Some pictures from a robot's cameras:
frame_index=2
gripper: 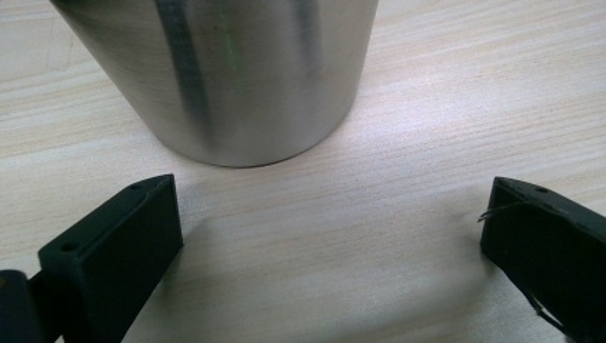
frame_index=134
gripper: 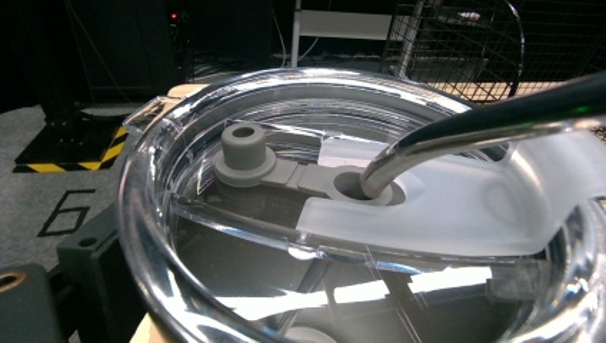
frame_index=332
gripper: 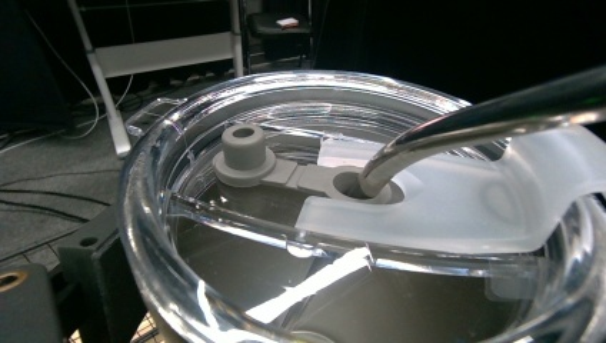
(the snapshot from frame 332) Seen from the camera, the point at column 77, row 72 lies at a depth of one hundred sixty-one centimetres.
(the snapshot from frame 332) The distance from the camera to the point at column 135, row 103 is one hundred ninety centimetres.
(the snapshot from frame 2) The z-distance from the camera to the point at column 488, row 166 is eleven centimetres.
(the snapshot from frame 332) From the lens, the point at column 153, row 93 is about one hundred ninety-nine centimetres away.
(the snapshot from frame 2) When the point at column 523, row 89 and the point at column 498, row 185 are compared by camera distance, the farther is the point at column 523, row 89.
